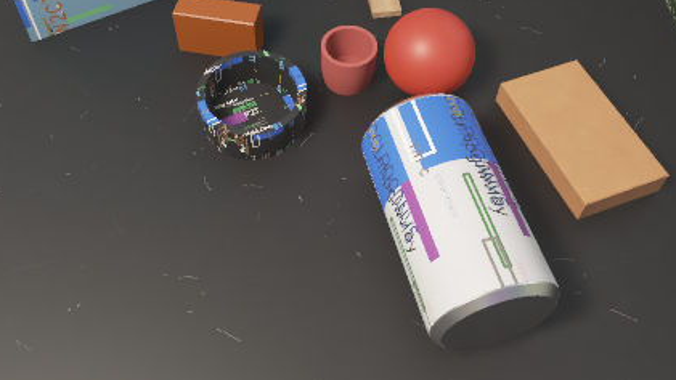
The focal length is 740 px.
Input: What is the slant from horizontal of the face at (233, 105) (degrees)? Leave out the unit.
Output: 0
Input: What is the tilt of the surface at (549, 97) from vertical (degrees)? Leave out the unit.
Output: 90
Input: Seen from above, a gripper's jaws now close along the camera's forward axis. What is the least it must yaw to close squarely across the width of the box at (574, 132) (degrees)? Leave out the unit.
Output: 68
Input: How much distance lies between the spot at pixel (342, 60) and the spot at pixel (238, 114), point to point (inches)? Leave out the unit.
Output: 3.2
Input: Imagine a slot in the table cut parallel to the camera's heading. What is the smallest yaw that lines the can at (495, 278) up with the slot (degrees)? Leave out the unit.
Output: 18
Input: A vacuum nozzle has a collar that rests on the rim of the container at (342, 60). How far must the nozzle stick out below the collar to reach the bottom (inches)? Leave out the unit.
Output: 1.0
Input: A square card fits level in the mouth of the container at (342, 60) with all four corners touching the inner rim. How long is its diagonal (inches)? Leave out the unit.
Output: 1.2
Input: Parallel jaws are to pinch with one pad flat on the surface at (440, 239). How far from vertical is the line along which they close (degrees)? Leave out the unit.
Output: 36
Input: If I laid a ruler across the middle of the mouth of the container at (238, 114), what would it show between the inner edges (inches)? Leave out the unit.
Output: 2.3
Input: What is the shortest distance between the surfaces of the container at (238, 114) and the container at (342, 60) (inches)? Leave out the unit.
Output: 0.7
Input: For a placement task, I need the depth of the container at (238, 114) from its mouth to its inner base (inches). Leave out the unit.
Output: 1.0
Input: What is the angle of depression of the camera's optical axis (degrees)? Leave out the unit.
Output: 58
